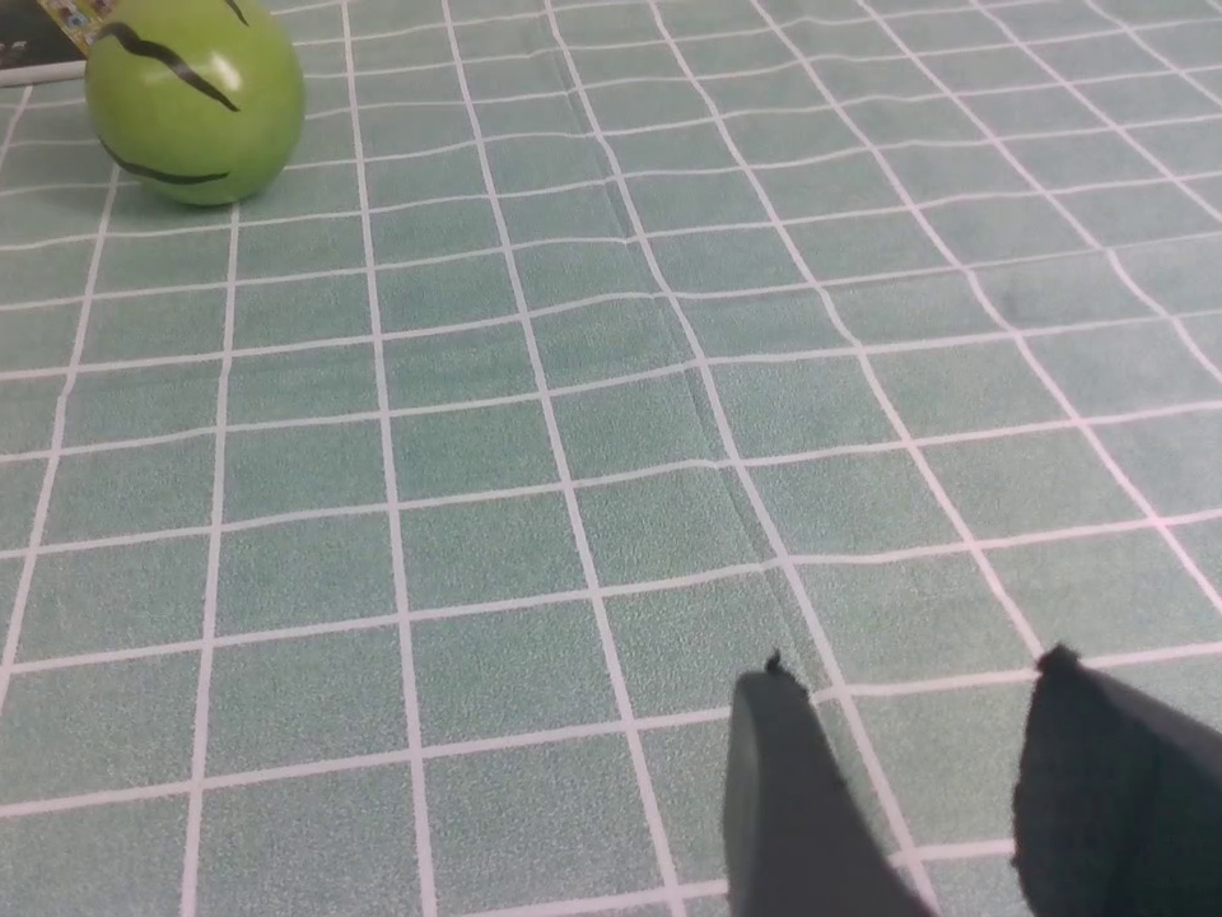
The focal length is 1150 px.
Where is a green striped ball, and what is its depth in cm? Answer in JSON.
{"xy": [195, 101], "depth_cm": 39.5}
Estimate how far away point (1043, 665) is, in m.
0.254
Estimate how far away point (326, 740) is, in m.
0.264
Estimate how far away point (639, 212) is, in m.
0.421
